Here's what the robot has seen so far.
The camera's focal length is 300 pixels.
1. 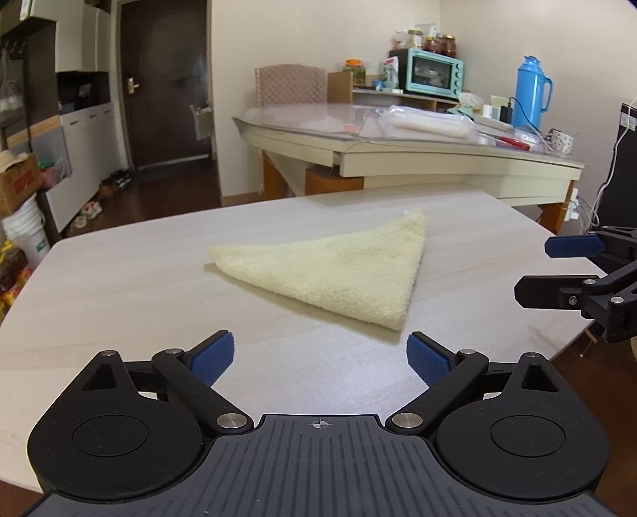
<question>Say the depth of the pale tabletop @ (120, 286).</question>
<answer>About 266 mm.</answer>
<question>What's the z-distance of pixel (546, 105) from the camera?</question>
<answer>About 789 mm.</answer>
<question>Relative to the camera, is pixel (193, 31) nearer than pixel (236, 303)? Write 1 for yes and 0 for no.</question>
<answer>0</answer>
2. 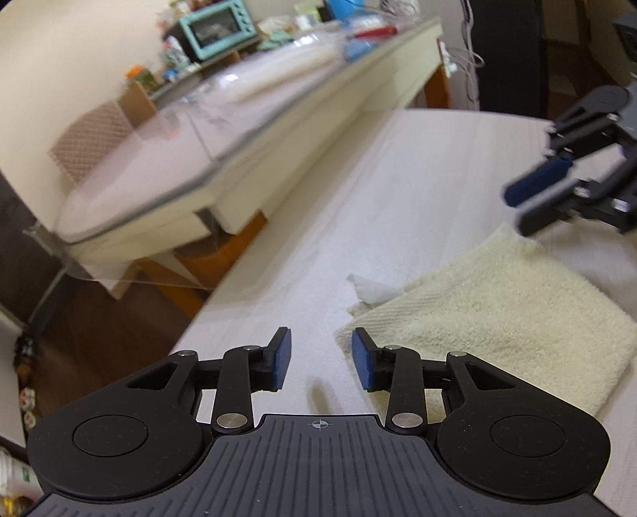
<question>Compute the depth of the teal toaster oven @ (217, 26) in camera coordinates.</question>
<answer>About 1187 mm.</answer>
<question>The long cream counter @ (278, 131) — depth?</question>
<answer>About 262 mm.</answer>
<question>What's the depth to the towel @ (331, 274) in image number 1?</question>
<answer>About 261 mm.</answer>
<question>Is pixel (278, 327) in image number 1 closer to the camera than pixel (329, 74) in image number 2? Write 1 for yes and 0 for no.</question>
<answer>1</answer>
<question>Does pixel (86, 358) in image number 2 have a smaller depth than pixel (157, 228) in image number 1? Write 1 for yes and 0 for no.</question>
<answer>0</answer>
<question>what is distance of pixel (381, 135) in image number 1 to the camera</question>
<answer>About 461 mm.</answer>
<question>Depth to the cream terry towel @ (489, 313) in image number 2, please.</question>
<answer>About 147 mm.</answer>
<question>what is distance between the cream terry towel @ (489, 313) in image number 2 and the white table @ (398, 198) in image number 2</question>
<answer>About 145 mm.</answer>
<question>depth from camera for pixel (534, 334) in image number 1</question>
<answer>About 213 mm.</answer>
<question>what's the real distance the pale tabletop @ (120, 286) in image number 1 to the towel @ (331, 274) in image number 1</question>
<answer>About 223 mm.</answer>
